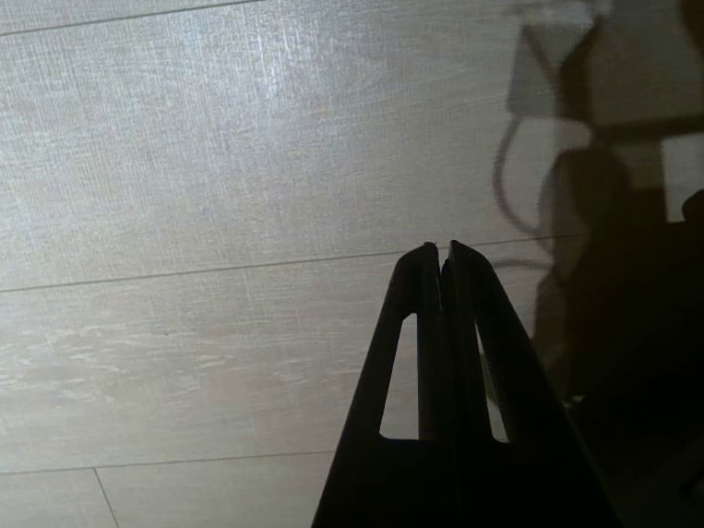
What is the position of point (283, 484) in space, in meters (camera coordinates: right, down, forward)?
(-0.066, 0.216, 0.587)

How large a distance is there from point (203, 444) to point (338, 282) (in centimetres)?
21.8

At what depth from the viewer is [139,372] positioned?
21.66 inches

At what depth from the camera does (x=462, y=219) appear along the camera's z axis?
46.9 cm

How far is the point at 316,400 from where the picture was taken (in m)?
0.543

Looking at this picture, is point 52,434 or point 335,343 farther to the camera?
point 52,434

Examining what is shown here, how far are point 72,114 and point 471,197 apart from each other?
1.006 ft

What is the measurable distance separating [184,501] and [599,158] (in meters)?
0.504

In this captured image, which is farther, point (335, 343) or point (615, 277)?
point (335, 343)

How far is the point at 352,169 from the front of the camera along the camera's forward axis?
1.515ft

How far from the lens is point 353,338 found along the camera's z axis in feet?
1.689

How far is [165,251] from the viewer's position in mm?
501

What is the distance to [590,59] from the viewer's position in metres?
0.417

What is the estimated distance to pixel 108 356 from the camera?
54.6 centimetres

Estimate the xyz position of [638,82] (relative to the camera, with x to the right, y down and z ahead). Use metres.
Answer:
(0.204, -0.129, 0.419)

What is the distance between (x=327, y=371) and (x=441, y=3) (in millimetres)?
308

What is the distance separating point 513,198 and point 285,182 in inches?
6.91

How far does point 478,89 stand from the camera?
432mm

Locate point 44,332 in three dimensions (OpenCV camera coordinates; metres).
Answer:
(-0.269, 0.061, 0.543)

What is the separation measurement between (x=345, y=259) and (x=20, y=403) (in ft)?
1.135

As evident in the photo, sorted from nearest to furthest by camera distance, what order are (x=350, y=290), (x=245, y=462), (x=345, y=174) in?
1. (x=345, y=174)
2. (x=350, y=290)
3. (x=245, y=462)

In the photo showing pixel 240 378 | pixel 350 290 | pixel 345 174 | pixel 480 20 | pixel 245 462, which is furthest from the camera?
pixel 245 462

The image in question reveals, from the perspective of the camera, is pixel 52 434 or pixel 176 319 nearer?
pixel 176 319
